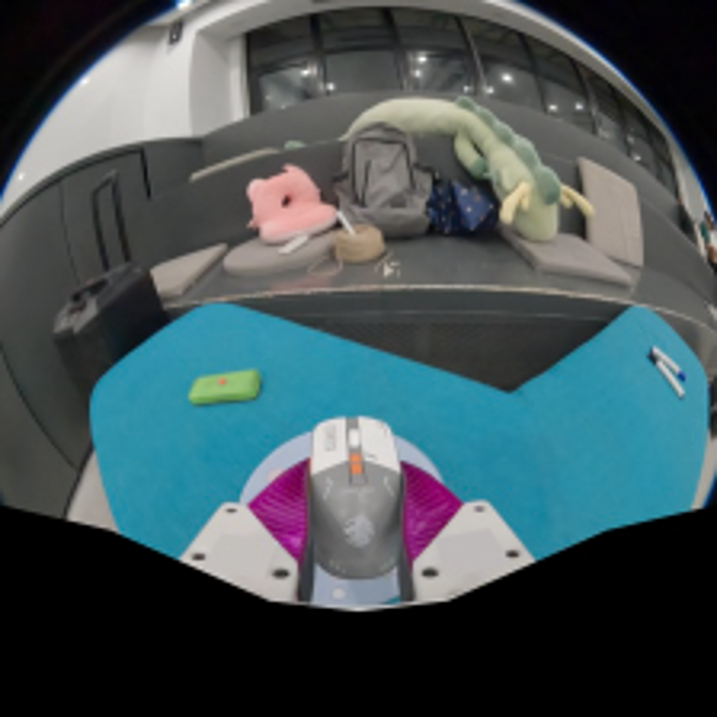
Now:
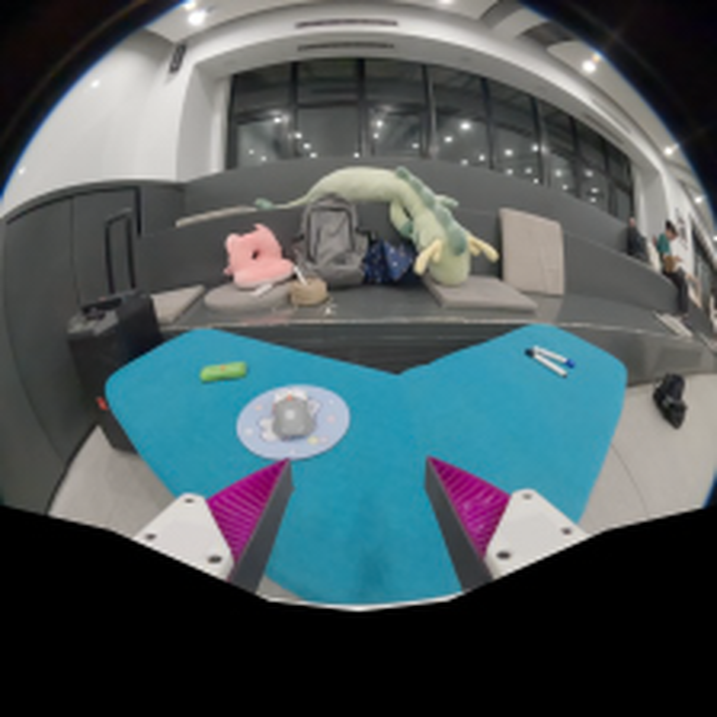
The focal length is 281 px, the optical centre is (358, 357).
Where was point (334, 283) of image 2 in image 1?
[391, 232]
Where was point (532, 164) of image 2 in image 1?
[584, 122]
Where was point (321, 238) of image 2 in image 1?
[371, 176]
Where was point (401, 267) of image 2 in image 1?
[477, 214]
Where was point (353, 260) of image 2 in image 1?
[415, 203]
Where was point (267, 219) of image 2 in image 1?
[299, 158]
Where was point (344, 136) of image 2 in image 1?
[382, 78]
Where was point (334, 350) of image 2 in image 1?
[397, 327]
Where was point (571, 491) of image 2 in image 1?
out of view
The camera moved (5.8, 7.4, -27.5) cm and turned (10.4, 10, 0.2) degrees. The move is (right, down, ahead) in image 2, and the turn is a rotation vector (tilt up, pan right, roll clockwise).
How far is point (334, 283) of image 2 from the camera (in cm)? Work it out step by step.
Match in image 1: (391, 232)
Lens distortion: too large to triangulate
Estimated depth ≈ 121.8 cm
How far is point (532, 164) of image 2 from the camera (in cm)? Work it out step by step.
Match in image 1: (584, 122)
Lens distortion: too large to triangulate
Estimated depth ≈ 222.9 cm
